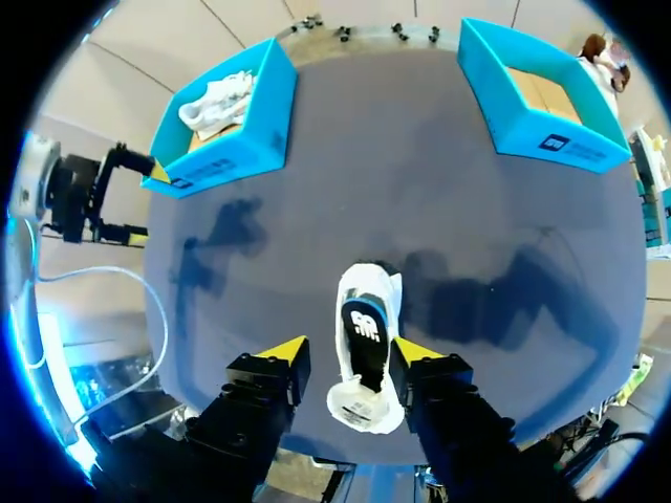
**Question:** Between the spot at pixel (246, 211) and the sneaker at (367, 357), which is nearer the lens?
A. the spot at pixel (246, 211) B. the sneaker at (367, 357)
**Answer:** B

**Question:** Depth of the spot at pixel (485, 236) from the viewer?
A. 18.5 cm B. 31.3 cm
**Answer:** B

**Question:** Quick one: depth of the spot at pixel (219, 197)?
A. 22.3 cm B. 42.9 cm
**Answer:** B

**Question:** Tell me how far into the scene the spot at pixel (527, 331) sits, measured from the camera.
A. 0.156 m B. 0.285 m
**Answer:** B

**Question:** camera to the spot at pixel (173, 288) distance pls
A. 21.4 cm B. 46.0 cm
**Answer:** B

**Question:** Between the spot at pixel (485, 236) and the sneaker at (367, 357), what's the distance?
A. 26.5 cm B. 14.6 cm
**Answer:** A

